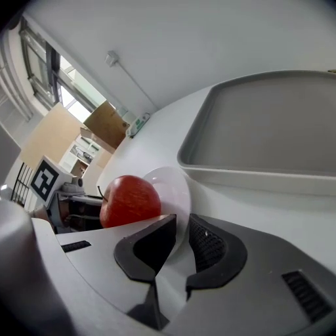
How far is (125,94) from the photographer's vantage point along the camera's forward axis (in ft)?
2.166

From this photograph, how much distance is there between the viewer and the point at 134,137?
559 millimetres

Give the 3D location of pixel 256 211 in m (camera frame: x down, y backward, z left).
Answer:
(0.040, -0.064, -0.077)

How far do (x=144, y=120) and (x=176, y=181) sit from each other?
57.1 cm

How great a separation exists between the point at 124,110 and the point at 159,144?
549mm

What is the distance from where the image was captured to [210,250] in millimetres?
61

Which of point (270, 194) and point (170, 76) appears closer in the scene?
point (270, 194)

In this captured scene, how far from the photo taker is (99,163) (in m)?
1.426

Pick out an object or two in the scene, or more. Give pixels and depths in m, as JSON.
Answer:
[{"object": "plate", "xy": [172, 187], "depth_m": 0.138}, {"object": "apple", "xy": [130, 200], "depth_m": 0.120}]

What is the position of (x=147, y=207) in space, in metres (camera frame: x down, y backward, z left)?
(0.050, -0.123, 0.027)

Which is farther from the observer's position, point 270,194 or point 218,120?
point 218,120

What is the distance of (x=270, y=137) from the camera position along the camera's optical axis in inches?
2.92

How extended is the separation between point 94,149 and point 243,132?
10.814 feet

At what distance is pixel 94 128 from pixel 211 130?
1027 mm

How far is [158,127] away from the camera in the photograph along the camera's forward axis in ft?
1.257

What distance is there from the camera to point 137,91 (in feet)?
1.993

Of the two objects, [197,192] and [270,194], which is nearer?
[270,194]

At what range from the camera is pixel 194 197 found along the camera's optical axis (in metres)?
0.118
